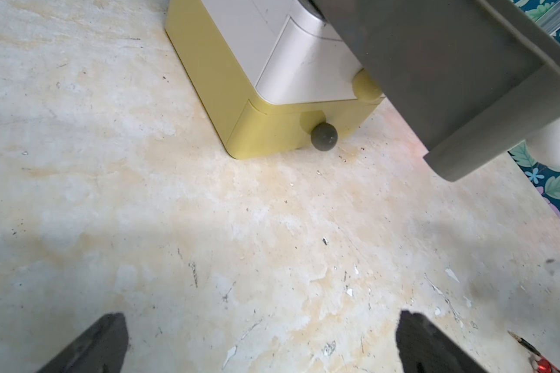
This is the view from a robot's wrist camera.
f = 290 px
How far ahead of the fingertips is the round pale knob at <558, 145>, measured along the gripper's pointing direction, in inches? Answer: 3.8
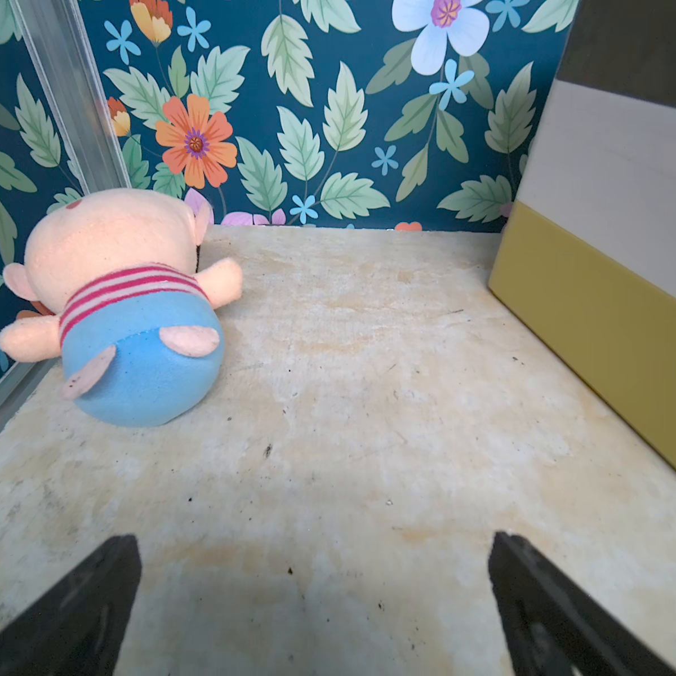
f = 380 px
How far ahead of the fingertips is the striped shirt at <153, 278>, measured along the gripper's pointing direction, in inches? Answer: 5.8
